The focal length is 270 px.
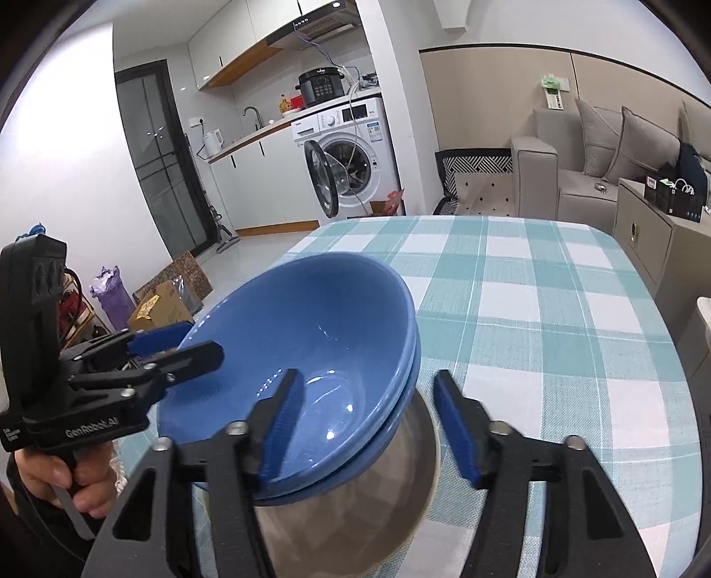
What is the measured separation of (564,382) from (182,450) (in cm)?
28.0

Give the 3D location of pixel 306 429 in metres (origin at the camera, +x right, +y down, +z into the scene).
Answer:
(-0.042, 0.082, 0.169)

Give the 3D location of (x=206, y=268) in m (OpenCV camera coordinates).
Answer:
(-1.404, -0.346, 2.057)

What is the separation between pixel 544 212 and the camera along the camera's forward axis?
95.9 centimetres

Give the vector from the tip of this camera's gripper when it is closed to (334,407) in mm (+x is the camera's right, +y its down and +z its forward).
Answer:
(-24, 31, 46)

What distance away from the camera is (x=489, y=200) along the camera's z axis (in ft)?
5.620

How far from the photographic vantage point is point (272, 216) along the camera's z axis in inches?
83.94

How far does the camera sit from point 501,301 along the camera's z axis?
310 mm

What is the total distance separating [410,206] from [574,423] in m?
1.510

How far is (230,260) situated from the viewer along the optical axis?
203.6cm

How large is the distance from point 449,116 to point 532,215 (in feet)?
3.347

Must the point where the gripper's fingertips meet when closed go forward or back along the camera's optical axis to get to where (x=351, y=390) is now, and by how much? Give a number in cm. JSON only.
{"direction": "forward", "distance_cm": 5.0}

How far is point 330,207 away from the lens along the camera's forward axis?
140.5cm

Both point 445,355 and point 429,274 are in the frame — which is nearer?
point 445,355

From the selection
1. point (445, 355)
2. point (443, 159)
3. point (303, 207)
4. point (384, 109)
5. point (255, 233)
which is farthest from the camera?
point (255, 233)

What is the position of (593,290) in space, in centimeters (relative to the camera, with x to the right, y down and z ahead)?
(30.9, -2.4, 27.8)

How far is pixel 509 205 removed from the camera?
1629 mm

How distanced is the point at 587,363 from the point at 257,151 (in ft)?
7.387

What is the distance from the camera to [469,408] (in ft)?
0.280

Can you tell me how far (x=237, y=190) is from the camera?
2098 millimetres

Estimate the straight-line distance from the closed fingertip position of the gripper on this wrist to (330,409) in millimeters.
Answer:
63

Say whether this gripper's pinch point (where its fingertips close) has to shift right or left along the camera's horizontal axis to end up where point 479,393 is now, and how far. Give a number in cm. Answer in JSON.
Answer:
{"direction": "right", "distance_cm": 9.9}

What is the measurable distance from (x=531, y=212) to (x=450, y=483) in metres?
1.192

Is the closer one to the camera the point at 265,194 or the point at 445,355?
the point at 445,355

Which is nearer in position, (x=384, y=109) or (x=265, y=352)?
(x=265, y=352)

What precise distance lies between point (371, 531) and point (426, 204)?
62.30 inches

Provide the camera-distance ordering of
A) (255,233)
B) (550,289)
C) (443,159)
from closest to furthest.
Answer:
1. (550,289)
2. (443,159)
3. (255,233)
